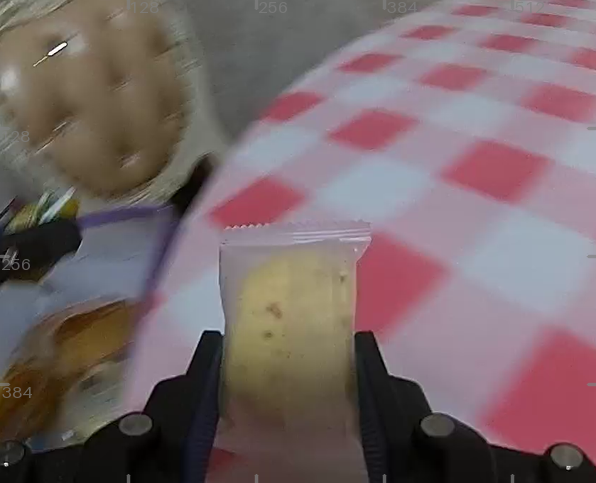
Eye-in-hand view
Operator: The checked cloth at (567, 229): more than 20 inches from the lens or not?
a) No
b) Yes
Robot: a) No
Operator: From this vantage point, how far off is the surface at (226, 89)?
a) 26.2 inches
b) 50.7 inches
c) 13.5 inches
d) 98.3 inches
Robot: b) 50.7 inches
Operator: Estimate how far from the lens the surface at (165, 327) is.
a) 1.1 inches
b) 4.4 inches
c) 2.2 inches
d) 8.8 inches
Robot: d) 8.8 inches
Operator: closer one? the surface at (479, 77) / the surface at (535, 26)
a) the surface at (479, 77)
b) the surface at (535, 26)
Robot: a) the surface at (479, 77)
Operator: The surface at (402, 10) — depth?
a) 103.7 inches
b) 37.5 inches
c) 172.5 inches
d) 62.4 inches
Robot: b) 37.5 inches
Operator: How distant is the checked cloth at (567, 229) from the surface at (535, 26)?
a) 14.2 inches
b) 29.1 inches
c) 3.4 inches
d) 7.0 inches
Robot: a) 14.2 inches
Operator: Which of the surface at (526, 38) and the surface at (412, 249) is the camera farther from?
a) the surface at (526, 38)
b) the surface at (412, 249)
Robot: a) the surface at (526, 38)
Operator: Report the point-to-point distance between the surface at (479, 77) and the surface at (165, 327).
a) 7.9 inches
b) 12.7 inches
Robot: b) 12.7 inches
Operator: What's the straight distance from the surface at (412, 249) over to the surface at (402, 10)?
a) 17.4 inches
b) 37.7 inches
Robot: b) 37.7 inches
